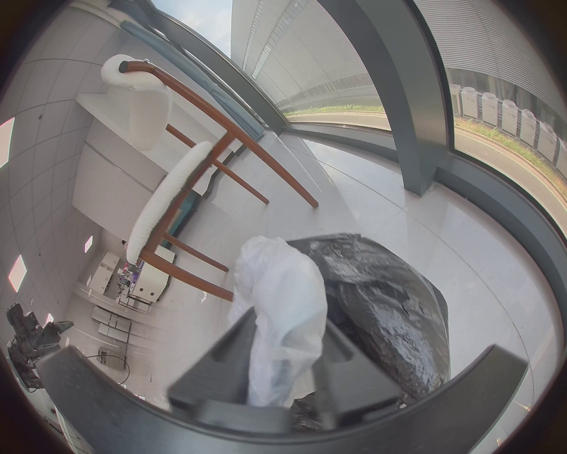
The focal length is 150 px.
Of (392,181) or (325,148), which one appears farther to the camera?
(325,148)

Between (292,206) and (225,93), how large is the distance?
6.655 feet

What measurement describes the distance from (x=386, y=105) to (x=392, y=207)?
266 mm

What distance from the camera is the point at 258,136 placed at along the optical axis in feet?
6.462

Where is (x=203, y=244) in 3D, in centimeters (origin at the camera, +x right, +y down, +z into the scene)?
(-69.7, 14.8, 124.5)

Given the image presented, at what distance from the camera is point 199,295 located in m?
0.849

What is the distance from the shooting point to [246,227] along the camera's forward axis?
34.08 inches

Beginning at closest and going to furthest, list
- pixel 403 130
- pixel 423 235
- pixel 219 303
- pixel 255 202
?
pixel 403 130 → pixel 423 235 → pixel 219 303 → pixel 255 202

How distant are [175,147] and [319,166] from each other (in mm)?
2159

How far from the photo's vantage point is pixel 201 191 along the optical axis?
84.82 inches

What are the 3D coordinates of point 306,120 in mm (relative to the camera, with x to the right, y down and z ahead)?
(174, -803, 996)

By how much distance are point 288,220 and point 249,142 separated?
1.147 feet

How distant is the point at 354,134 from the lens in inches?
22.12

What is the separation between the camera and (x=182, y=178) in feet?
0.932

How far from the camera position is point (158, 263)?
0.287 metres

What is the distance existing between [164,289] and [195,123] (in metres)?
2.318

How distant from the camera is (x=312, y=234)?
0.534m

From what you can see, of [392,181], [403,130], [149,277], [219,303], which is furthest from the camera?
[149,277]

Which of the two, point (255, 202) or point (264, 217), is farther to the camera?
point (255, 202)

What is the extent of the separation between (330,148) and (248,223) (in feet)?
1.985

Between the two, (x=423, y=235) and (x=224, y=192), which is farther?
(x=224, y=192)

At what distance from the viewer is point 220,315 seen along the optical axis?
0.622 metres

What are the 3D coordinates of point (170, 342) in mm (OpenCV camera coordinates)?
(-855, 867, 829)
